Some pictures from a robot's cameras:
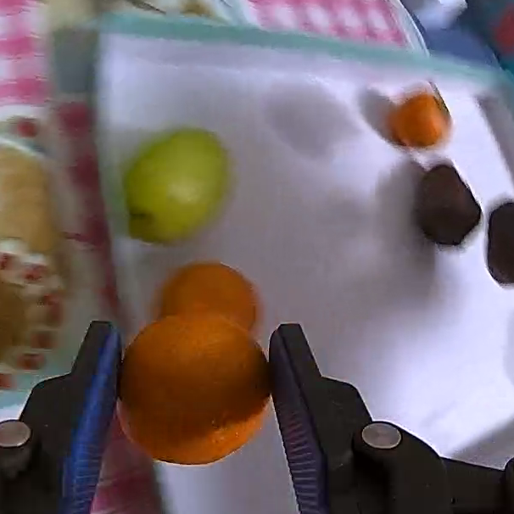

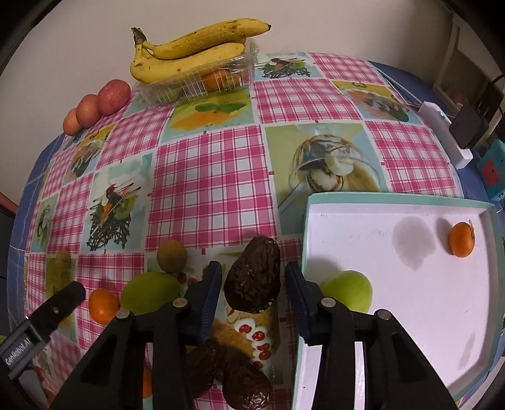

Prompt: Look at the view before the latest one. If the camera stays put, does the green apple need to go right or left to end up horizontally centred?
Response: Right

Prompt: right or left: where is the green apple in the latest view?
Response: Right

